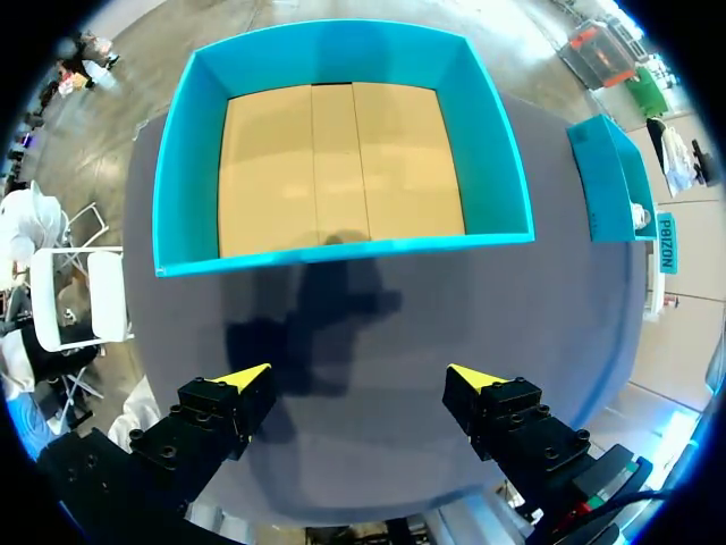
<question>What is the distance between the camera and the spot at (373, 451) in cm? Number only.</question>
<answer>34.3</answer>
<question>Give the depth of the spot at (207, 217) relative to the camera. Measure in cm. Number only.</question>
<answer>26.1</answer>
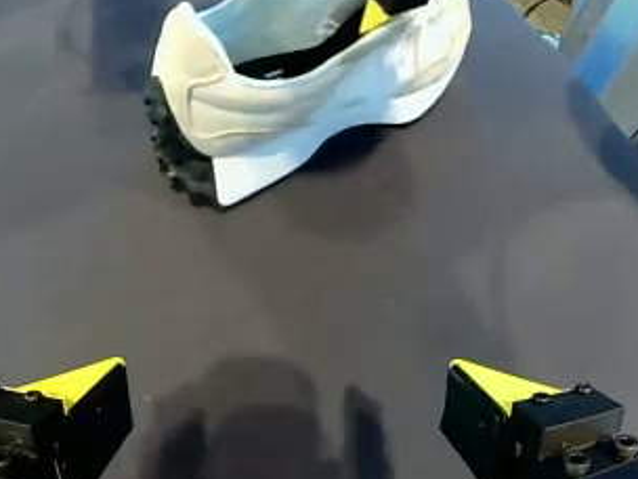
<question>What is the distance between the camera and the spot at (597, 301) in cm? Number only.</question>
<answer>28.5</answer>
<question>Give the depth of the spot at (592, 364) relative to the camera. Measure in cm. Number only.</question>
<answer>26.4</answer>
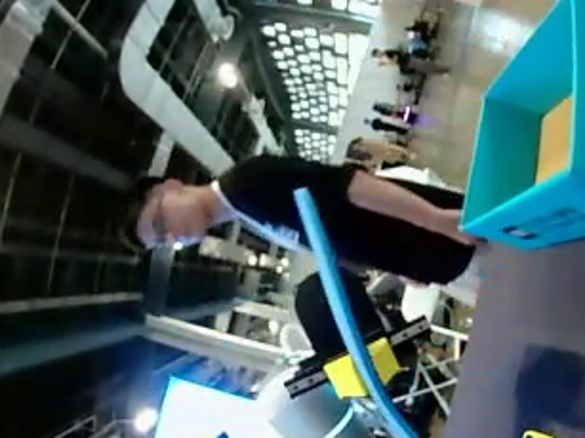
<question>What is the distance between the camera and the spot at (94, 248) in cm? Number only.</question>
<answer>545.2</answer>
<question>Give the depth of the spot at (241, 307) relative to the camera. Measure in cm. Number only.</question>
<answer>749.5</answer>
